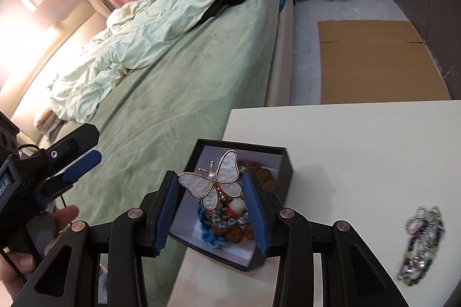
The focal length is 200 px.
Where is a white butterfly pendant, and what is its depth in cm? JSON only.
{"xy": [221, 181], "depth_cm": 12.1}
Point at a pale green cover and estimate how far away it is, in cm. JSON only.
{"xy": [150, 122], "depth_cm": 41.2}
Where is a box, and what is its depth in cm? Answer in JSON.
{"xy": [244, 255], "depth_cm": 17.7}
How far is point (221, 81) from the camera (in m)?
0.371
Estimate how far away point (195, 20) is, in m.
0.586
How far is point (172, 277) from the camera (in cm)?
20.6
